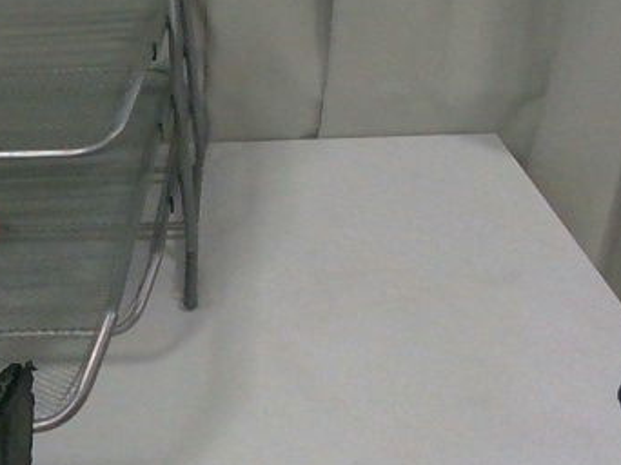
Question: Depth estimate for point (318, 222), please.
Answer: 61.4 cm.

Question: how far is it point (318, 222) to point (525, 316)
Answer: 18.2 cm.

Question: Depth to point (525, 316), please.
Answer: 52.5 cm.

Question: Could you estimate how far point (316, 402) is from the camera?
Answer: 44.8 cm.

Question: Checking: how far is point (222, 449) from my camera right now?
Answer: 41.6 cm.

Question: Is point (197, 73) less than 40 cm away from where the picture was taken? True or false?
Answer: False.

